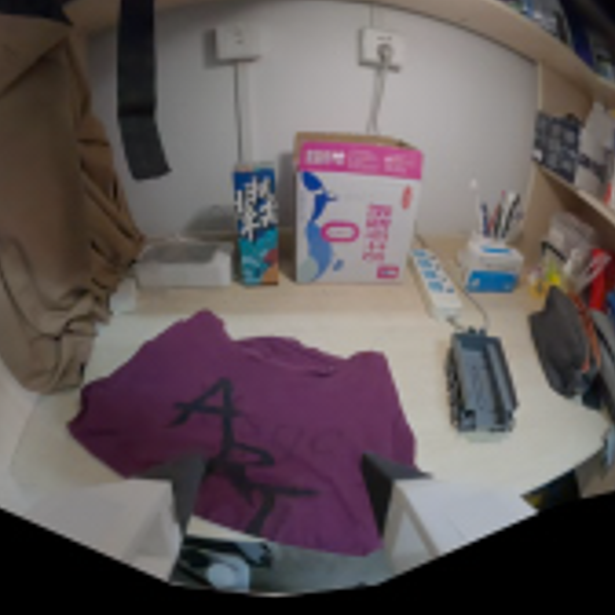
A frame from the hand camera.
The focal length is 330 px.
(1) Find the purple shirt. Give the pixel, then the depth in millimeters.
Solution: (254, 419), 387 millimetres
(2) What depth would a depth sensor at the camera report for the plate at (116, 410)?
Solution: Not found.
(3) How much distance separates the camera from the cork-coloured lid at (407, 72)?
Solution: No cork-coloured lid in this image.
